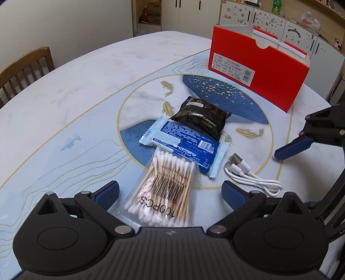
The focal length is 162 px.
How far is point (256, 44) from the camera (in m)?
0.22
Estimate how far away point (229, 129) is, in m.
0.21
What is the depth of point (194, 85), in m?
0.28
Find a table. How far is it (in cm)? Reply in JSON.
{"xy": [75, 85], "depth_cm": 27.8}
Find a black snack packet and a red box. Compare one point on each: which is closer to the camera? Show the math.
Black snack packet: at (201, 117), depth ≈ 19.1 cm
Red box: at (256, 71), depth ≈ 25.1 cm
Depths: 19.1 < 25.1
Closer to the camera: black snack packet
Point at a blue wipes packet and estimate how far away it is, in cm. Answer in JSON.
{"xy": [183, 144], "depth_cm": 18.3}
